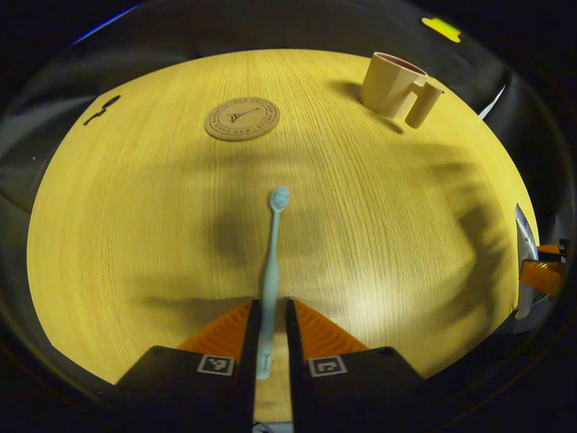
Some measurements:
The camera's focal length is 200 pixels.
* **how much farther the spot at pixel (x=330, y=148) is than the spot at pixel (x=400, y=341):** 7cm
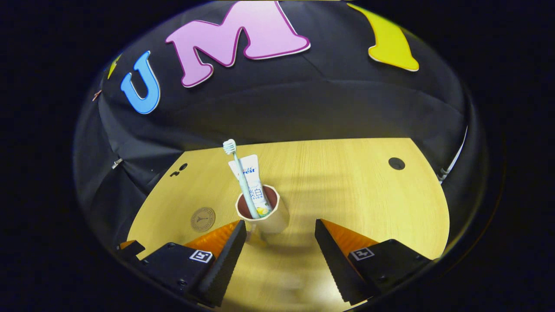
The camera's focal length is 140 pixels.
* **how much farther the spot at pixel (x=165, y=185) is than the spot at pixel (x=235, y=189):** 12cm
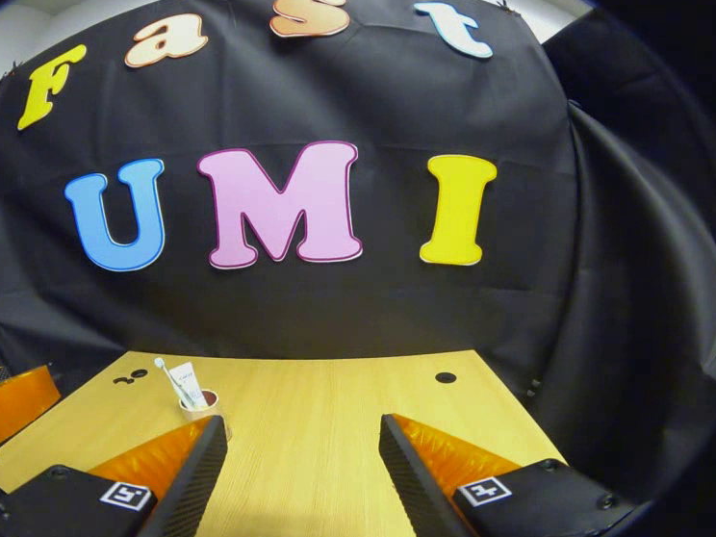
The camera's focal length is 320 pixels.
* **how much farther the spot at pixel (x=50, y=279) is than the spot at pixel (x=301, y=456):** 15cm
